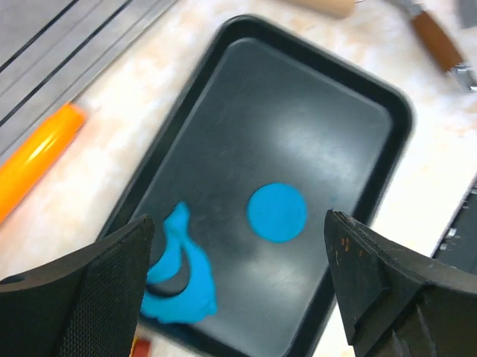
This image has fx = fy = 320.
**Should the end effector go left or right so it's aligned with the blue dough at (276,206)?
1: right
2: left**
1

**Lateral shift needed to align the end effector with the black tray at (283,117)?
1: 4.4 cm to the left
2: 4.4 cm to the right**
2

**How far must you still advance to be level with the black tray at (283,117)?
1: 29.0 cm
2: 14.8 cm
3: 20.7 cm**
3

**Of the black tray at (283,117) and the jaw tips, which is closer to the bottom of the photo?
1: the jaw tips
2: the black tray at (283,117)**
1

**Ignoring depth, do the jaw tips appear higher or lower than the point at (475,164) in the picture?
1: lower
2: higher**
1

